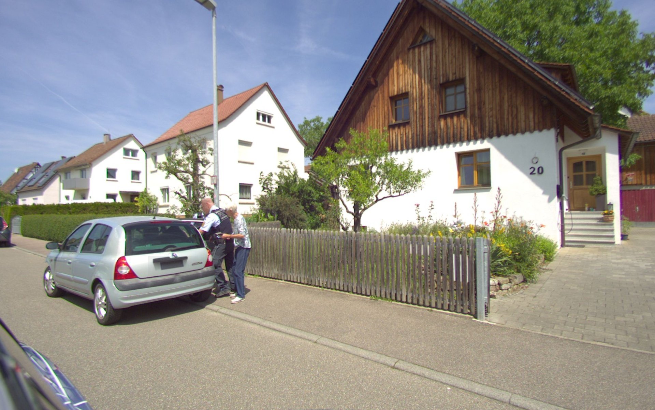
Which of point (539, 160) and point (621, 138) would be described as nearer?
point (539, 160)

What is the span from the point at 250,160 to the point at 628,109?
73.9 ft

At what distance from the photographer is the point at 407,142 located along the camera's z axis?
13.5 m

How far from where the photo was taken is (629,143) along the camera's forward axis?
13077 mm

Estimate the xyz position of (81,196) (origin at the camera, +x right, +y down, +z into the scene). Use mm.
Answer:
(-26827, -739, 37845)

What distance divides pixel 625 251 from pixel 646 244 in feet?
9.17

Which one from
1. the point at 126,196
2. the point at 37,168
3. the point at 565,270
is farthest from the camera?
the point at 37,168

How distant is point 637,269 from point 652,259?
153 centimetres

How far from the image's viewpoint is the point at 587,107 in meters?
9.26

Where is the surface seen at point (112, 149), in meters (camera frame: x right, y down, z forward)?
(-23.45, -5.94, 37.94)

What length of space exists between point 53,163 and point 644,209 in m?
66.5

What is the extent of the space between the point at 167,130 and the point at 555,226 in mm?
30222

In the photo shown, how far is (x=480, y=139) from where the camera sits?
11767 millimetres

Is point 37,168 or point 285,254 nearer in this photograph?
point 285,254

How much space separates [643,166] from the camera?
64.7 feet

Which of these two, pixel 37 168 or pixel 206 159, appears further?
pixel 37 168

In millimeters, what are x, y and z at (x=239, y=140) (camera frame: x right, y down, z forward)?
(-5865, -4317, 24079)

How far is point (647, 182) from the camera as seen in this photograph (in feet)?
64.5

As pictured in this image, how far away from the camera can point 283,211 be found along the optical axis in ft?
47.3

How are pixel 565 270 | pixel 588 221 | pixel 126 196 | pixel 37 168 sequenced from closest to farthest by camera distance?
pixel 565 270
pixel 588 221
pixel 126 196
pixel 37 168

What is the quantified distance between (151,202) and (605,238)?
2834 cm

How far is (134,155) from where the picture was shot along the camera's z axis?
40530 millimetres

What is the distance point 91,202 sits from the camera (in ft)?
108
